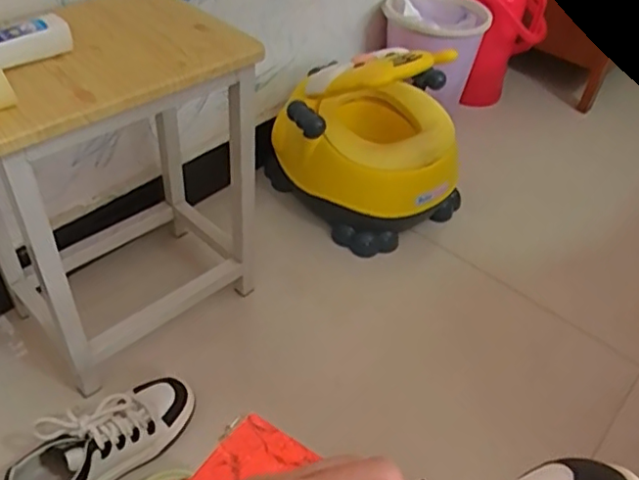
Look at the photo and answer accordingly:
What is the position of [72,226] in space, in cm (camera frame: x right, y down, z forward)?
(-39.3, -2.1, 95.5)

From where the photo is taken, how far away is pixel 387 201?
1.077 m

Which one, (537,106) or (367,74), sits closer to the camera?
(367,74)

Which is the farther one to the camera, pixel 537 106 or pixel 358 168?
pixel 537 106

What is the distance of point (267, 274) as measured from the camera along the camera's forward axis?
122.4cm

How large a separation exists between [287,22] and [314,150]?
252mm

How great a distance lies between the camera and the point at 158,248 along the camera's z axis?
1.064 metres

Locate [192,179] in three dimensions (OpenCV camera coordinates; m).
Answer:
(-0.238, -0.113, 1.121)

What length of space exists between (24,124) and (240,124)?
0.896 feet

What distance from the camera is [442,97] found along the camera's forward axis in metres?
1.346

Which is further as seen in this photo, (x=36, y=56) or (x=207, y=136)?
(x=207, y=136)

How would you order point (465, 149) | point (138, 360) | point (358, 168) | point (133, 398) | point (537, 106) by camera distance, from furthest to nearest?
1. point (537, 106)
2. point (465, 149)
3. point (358, 168)
4. point (138, 360)
5. point (133, 398)

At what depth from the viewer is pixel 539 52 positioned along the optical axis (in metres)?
1.503

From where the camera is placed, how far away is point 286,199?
1.201 meters

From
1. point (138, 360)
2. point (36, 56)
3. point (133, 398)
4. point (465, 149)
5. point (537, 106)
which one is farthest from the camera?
point (537, 106)

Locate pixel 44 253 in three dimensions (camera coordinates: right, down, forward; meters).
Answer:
(-0.314, 0.015, 0.683)

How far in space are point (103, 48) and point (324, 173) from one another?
497 mm

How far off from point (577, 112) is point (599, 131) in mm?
75

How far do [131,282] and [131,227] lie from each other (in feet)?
0.319

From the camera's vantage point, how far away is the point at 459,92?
1370 millimetres

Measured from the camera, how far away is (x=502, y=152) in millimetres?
1323

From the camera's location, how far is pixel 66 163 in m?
0.901

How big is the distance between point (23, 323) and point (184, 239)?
0.295 meters
